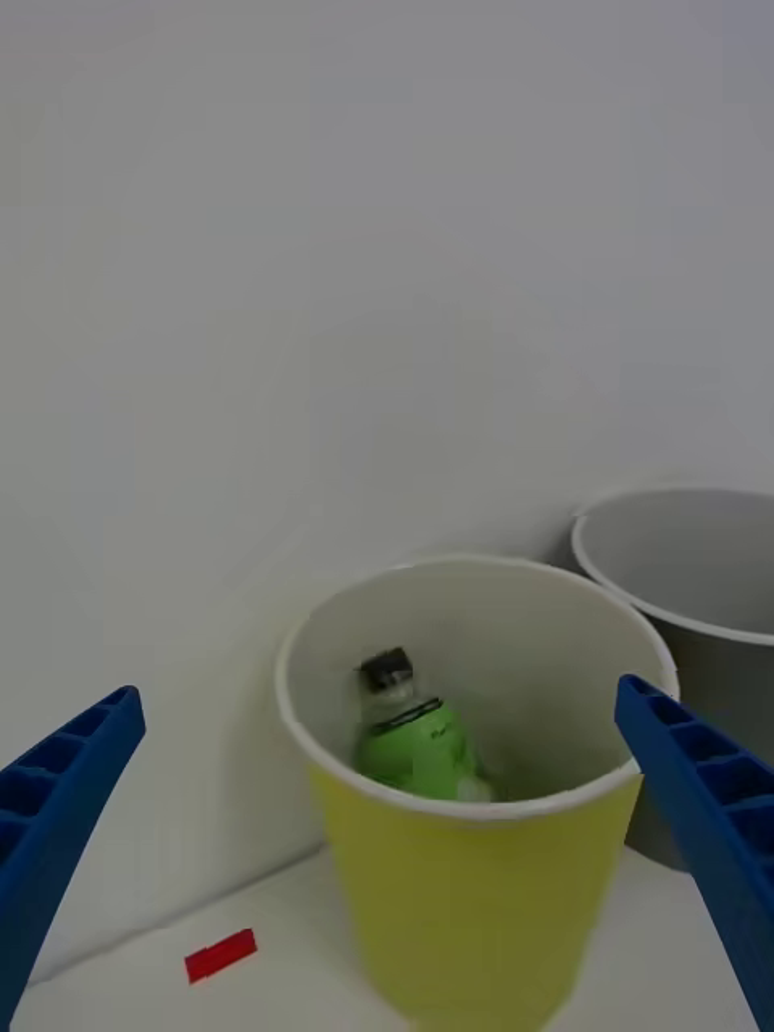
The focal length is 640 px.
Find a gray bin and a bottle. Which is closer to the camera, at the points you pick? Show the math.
Gray bin: pixel (708, 574), depth: about 51.6 cm
Bottle: pixel (402, 736), depth: about 40.5 cm
Compare the depths: 40.5 < 51.6
Closer: bottle
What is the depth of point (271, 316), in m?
0.337
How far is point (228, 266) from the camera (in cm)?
32.0
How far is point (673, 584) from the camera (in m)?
0.524
